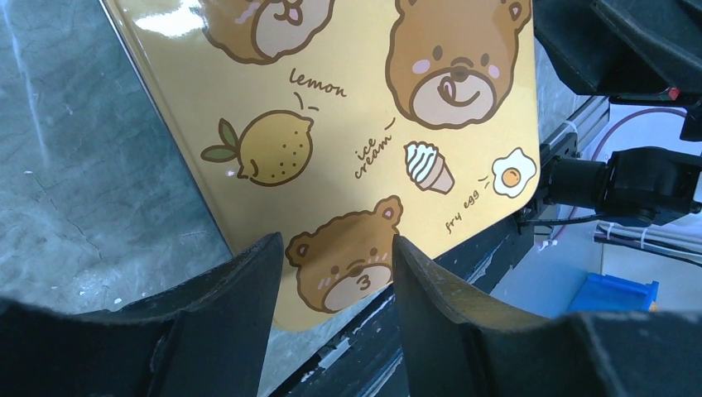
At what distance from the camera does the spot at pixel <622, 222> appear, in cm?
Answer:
42.0 cm.
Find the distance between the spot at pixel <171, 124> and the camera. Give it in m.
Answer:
0.121 m.
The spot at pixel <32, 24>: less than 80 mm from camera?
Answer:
No.
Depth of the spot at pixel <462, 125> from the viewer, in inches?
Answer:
6.9 in.
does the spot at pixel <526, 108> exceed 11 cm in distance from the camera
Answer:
Yes.
